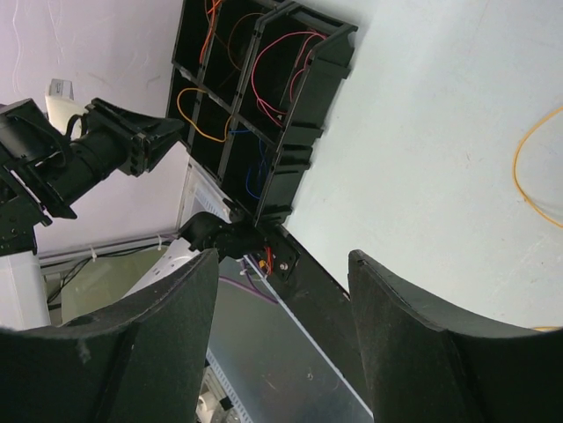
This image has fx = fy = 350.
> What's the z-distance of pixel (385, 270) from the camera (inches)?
Roughly 4.5 in
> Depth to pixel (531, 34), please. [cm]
Roughly 31.5 cm
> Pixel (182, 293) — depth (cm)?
Roughly 9.6 cm
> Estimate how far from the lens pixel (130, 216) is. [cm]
Roughly 84.0 cm
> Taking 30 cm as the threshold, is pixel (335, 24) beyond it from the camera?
Yes
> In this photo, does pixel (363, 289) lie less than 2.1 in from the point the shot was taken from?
No
